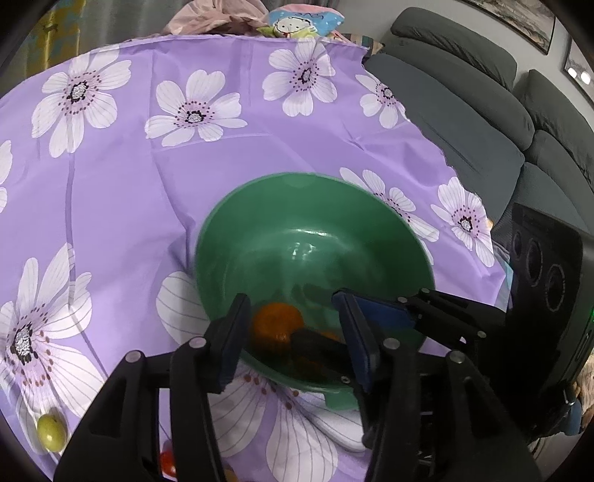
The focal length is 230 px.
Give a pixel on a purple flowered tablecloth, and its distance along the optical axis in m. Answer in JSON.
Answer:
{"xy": [123, 193], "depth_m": 0.249}

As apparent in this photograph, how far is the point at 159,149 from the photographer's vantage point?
0.327 metres

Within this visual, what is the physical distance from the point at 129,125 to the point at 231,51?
0.285 meters

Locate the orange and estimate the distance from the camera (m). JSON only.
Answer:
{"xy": [276, 326], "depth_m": 0.165}

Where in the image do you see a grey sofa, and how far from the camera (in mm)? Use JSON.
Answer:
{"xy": [463, 111], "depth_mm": 511}

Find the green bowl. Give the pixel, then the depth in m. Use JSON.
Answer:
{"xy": [316, 178], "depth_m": 0.244}

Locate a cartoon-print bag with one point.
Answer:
[300, 22]

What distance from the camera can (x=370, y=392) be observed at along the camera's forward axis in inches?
2.64

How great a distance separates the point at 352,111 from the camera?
0.587m

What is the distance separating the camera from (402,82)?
57.2 cm

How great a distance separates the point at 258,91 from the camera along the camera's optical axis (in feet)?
1.643

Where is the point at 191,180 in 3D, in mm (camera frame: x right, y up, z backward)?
(-154, 89, -294)

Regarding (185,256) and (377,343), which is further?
(185,256)

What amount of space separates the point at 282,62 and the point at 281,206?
0.483 m

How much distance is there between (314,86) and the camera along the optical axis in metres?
0.536

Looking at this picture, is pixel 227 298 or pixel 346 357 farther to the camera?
pixel 227 298

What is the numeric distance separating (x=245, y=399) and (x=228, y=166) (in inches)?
12.63

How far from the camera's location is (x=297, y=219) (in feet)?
0.877

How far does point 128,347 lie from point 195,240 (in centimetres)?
13.5

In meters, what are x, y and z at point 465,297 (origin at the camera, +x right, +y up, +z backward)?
(0.281, -0.092, -0.299)

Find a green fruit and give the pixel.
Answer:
[51,432]

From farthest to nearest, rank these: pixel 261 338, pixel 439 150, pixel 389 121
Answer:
1. pixel 389 121
2. pixel 439 150
3. pixel 261 338

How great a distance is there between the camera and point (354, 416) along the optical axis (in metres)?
0.147
